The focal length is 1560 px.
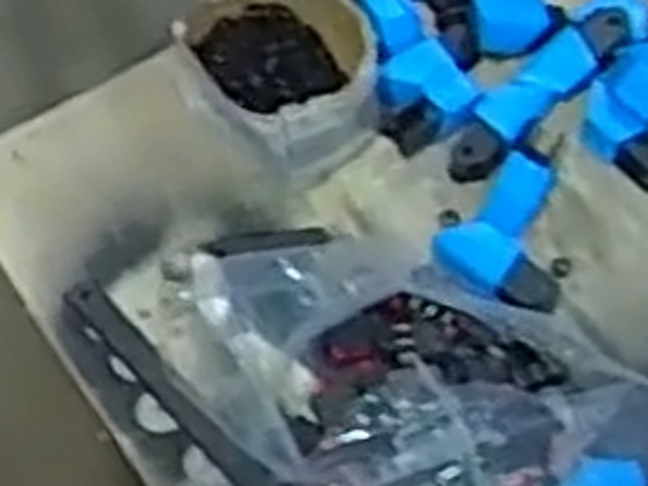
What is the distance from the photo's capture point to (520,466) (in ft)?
2.840

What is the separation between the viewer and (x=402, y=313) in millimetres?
946

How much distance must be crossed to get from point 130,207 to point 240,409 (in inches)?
7.30

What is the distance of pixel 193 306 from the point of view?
37.85 inches

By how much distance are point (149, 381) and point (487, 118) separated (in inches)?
11.73

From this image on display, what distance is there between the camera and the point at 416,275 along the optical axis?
0.967m

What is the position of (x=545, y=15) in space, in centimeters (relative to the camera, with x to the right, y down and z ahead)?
(15.0, -15.4, 107.5)

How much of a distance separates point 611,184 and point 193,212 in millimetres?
278

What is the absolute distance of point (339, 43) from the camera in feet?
3.514

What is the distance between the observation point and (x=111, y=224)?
102.0 centimetres

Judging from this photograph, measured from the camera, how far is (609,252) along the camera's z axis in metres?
1.011

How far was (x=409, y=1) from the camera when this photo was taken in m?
1.132

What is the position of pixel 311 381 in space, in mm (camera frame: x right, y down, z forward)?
(-8, 82, 923)

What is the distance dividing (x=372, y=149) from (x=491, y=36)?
0.126 m

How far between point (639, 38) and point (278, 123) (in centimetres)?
27.2

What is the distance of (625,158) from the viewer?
1.050 metres

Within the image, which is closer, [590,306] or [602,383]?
[602,383]

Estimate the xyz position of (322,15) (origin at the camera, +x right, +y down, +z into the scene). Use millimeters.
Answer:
(-1, -154, 1071)

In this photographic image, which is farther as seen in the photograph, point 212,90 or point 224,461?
point 212,90
